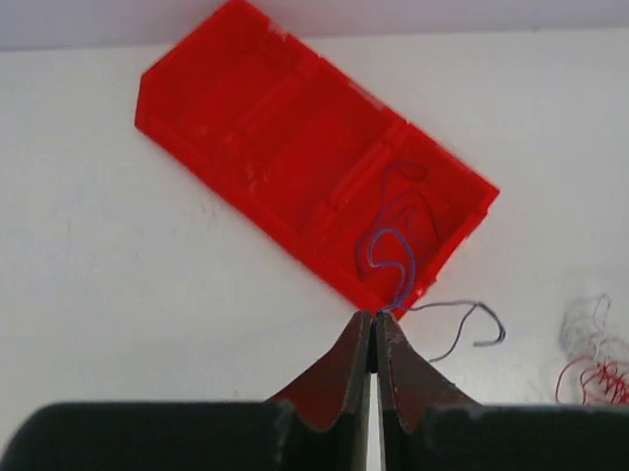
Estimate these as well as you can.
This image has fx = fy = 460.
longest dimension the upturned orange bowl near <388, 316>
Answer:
I don't see an upturned orange bowl.
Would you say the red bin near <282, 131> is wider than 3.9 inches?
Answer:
yes
